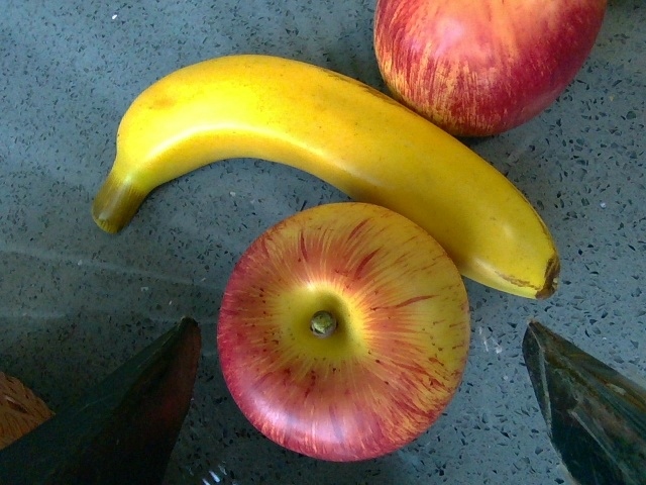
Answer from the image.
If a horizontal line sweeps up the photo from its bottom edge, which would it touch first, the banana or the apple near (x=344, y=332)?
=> the apple
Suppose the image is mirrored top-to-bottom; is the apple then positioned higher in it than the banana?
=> yes
